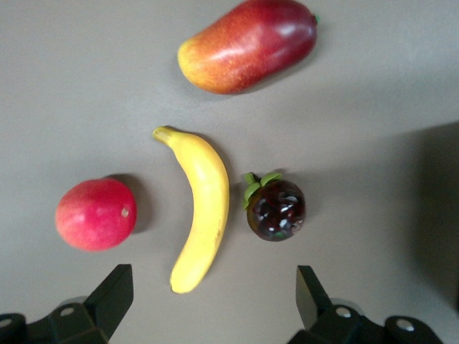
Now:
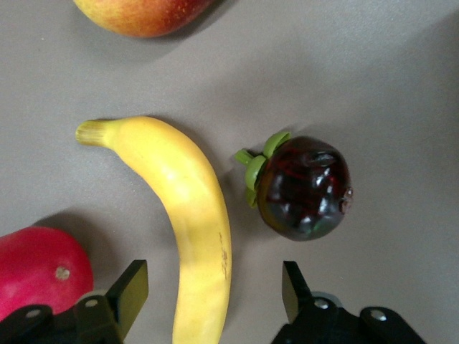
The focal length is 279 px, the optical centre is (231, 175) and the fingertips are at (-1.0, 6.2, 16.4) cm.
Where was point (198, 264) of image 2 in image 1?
[201, 233]
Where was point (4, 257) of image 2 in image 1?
[98, 194]
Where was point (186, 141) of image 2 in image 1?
[218, 160]
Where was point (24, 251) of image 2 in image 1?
[109, 194]
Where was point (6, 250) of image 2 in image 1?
[99, 190]
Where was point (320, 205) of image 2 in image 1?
[279, 223]
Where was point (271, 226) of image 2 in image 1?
[250, 226]
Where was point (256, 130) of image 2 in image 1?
[263, 163]
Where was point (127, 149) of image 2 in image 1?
[181, 154]
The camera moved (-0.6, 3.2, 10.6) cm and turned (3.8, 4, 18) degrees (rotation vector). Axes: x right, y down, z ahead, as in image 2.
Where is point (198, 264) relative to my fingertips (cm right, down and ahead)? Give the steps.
In image 1: (201, 233)
Lens distortion: small
With the camera's turn undone = (201, 233) rotated by (-3.8, -4, -18) degrees = (204, 263)
Shift in x = 204 - 198 = 6 px, too small to triangulate
Estimated depth ~ 17.6 cm
Right of the camera = (x - centre x) * depth / focal length = (198 - 231) * 17.6 / 279 = -2.1 cm
Down from the camera = (y - centre y) * depth / focal length = (264 - 175) * 17.6 / 279 = 5.6 cm
From the fingertips = (right, down, depth) - fingertips = (-2.1, 5.6, 17.6) - (-1.0, 6.2, 16.4) = (-1.1, -0.6, 1.2) cm
Between the fingers? maybe
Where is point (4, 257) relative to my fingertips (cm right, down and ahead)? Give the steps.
In image 1: (98, 194)
Lens distortion: small
With the camera's turn undone = (98, 194) rotated by (-3.8, -4, -18) degrees = (88, 259)
Shift in x = 88 - 4 = 84 px
Pixels from centre = 88 - 231 = -143 px
Depth = (focal length * move right - pixels from centre * move ahead) / shift = (279 * (-0.6) - (-143) * 10.6) / 84 = (-167.4 - (-1515.8)) / 84 = 1348.4 / 84 = 16.1 cm
Right of the camera ~ -13.3 cm
Down from the camera ~ 4.8 cm
From the fingertips = (right, down, depth) - fingertips = (-13.3, 4.8, 16.1) - (-1.0, 6.2, 16.4) = (-12.3, -1.4, -0.3) cm
Between the fingers? no
